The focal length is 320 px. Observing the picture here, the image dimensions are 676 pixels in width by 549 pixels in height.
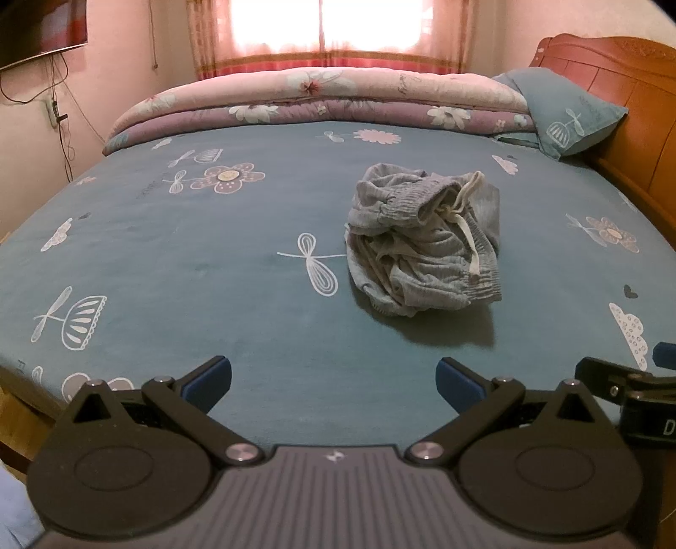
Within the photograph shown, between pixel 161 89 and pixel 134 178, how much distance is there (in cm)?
188.9

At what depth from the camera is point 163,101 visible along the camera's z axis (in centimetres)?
97.4

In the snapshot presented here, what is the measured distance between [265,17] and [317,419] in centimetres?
262.1

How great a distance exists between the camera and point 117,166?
2.726 ft

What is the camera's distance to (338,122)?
39.68 inches

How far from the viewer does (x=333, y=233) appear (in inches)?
19.20

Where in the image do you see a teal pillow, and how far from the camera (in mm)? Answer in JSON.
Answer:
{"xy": [562, 113], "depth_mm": 792}

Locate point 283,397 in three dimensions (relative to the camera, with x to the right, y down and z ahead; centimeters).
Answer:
(-5.0, 10.9, 29.3)

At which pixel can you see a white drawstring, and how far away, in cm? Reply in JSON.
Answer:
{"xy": [469, 239], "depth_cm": 31.9}

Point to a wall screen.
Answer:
[37, 30]

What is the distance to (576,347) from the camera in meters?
0.317

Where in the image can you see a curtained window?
[333, 33]

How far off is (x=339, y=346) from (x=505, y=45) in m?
2.618

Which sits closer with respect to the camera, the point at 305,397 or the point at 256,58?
the point at 305,397

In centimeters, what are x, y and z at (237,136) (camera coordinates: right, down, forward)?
(-31.9, -48.7, 91.8)

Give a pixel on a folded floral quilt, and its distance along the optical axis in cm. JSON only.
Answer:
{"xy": [321, 106], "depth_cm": 99.2}

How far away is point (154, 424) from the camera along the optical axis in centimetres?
7.9

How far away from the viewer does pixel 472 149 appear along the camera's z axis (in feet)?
2.773

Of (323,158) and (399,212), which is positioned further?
(323,158)

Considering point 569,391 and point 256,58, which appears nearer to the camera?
point 569,391

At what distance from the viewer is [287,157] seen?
2.445 ft

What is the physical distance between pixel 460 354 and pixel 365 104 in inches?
38.00

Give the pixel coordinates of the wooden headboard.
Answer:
(633, 106)
